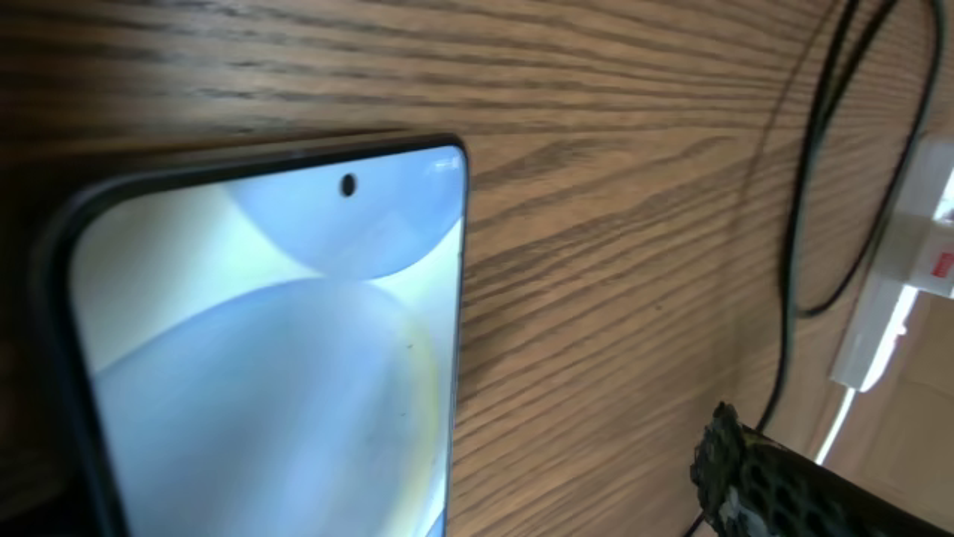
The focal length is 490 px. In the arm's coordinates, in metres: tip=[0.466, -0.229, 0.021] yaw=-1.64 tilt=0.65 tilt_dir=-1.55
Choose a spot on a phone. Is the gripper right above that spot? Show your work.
Phone: at (246, 285)
Where the gripper would land: (421, 391)
Offset right in the picture ≈ -0.032 m
Offset up in the picture ≈ 0.037 m
Picture right, in the arm's axes = (cos(yaw), sin(yaw)) = (cos(-1.64), sin(-1.64)) = (-0.069, -0.998)
Picture up, in the arm's axes = (-sin(yaw), cos(yaw)) = (0.998, -0.069)
Move = offset right × picture right + offset up × picture up = -0.032 × (-0.069, -0.998) + 0.037 × (0.998, -0.069) = (0.039, 0.029) m
New position = tip + move = (0.466, -0.229) + (0.039, 0.029) = (0.505, -0.200) m
Distance to move = √(0.039² + 0.029²) = 0.049 m
Lined up (within 0.02 m)? 0.049 ≥ 0.02, so no
